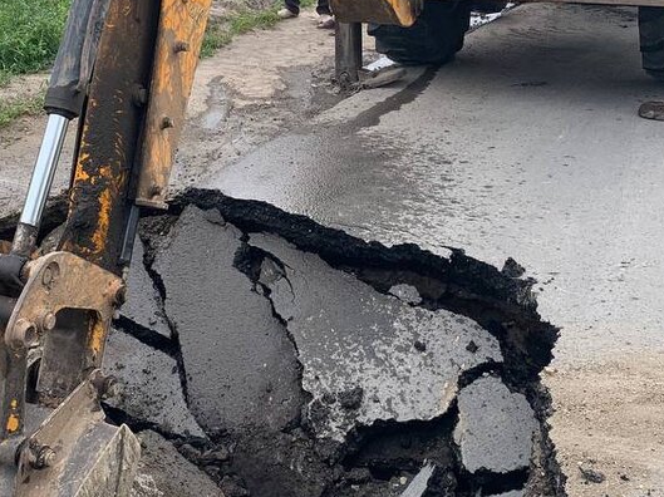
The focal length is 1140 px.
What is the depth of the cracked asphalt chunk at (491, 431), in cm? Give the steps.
Edge pixels: (493, 375), (493, 476)
Actual span ≈ 31.8 cm
Span in the image = 476 - 375 = 101 px
Depth = focal length · actual span / span in the image = 1140 · 31.8 / 101 = 358.9 cm
